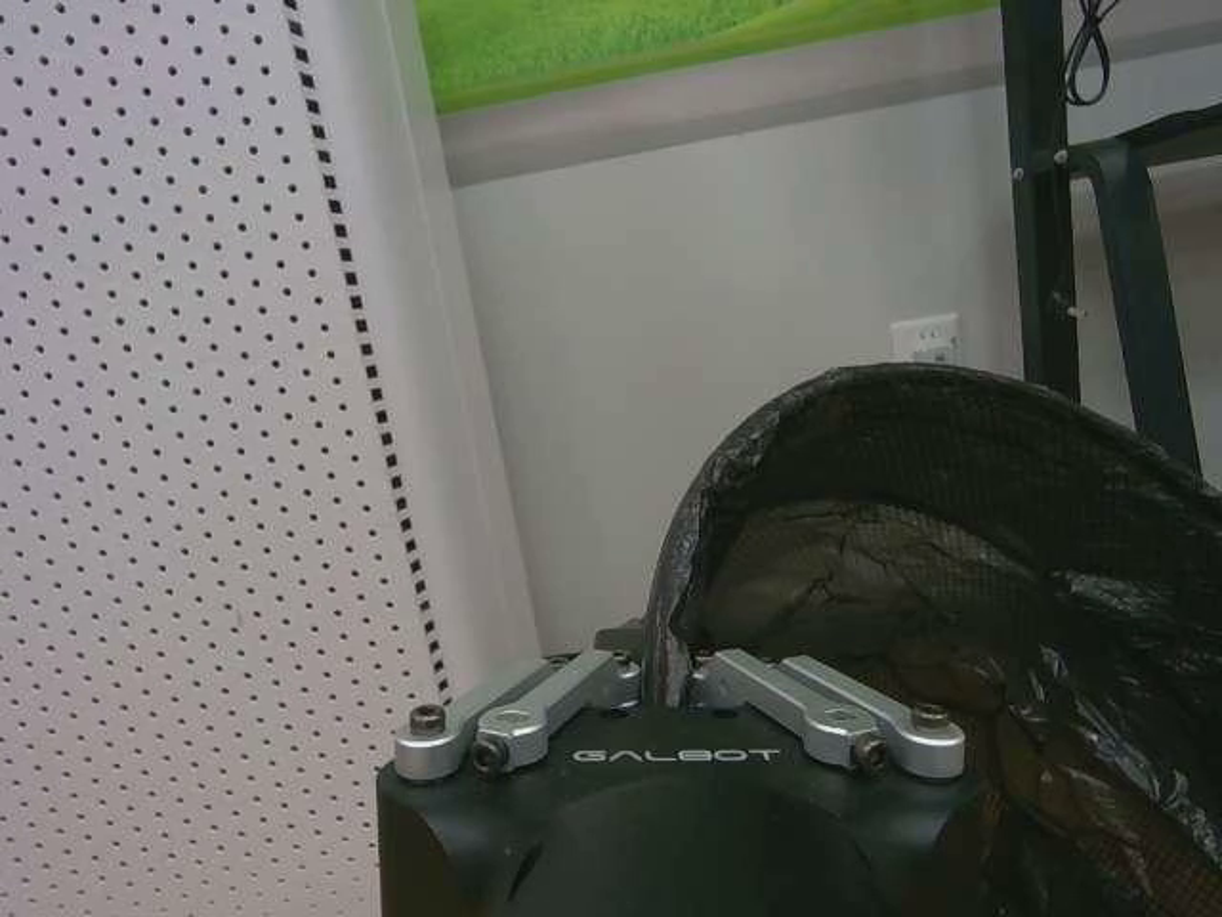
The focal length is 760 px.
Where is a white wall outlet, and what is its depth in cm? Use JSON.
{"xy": [923, 339], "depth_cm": 92.9}
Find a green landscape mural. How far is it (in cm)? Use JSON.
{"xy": [493, 48], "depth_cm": 88.0}
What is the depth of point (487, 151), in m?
0.904
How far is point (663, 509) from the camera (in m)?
0.988
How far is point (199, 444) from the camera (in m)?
0.452
